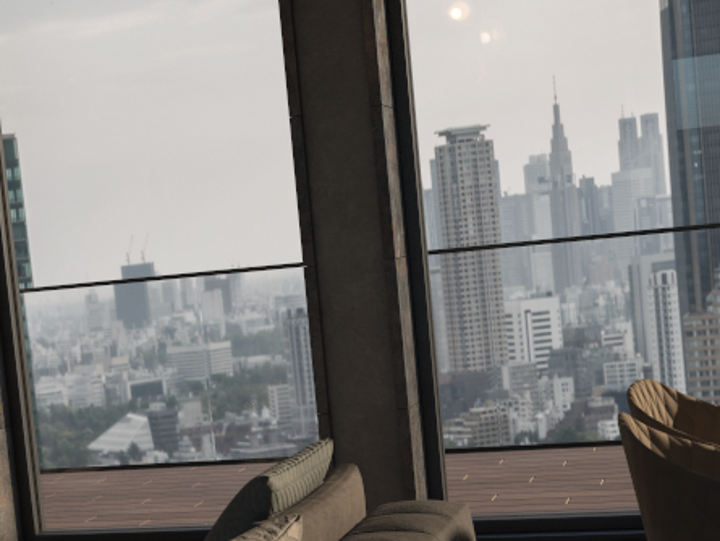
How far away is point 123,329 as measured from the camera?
6.31 meters

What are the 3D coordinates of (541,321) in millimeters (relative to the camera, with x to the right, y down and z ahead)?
(733, 211, 5873)

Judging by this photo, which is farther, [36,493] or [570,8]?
[36,493]

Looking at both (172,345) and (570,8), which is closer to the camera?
(570,8)

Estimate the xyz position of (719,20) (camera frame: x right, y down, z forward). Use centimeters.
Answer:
(137, -95, 567)

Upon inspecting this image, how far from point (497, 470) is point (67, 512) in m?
1.99

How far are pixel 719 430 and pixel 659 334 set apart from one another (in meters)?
1.78

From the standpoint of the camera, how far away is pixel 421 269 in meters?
5.94

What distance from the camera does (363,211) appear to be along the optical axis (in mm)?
5753

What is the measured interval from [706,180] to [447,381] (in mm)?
1294

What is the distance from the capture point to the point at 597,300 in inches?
229

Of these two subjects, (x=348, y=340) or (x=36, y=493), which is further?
(x=36, y=493)

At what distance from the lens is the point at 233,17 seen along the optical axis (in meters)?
6.13

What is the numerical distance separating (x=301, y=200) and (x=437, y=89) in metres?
0.73

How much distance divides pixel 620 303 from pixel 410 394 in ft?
2.99

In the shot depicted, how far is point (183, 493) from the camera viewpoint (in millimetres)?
6272

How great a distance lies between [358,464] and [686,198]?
1.66 metres

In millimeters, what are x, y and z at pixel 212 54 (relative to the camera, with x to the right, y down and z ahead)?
(-632, -919, 6162)

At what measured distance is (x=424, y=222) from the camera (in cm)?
597

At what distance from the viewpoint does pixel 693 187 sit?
5714mm

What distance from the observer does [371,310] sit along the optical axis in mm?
5764
